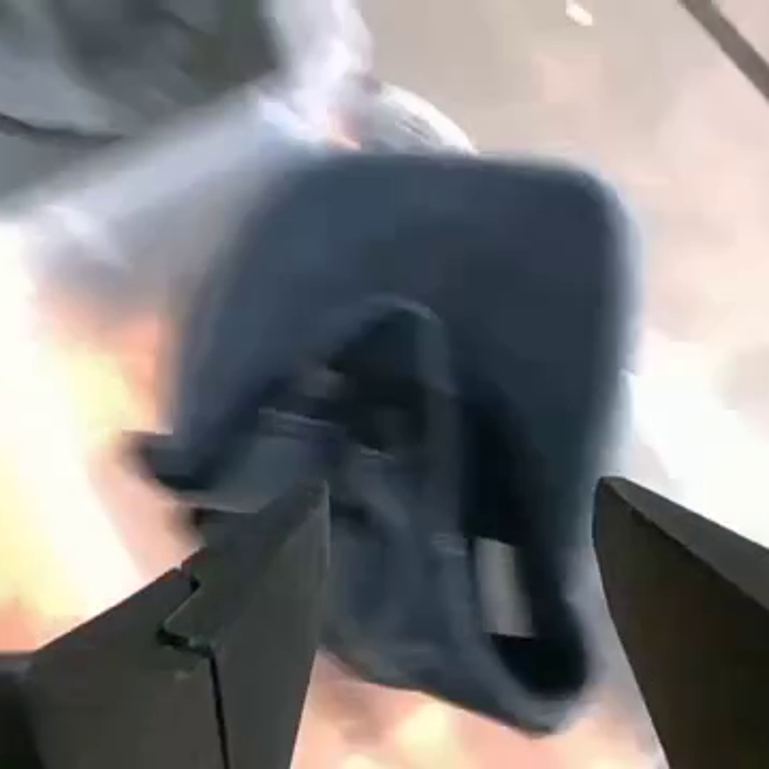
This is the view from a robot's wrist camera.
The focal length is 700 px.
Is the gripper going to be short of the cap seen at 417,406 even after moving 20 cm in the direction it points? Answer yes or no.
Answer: No.
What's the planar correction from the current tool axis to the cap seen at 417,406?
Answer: Left: 0.6 cm, down: 2.7 cm.
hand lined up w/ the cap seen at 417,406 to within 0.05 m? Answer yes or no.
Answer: Yes.
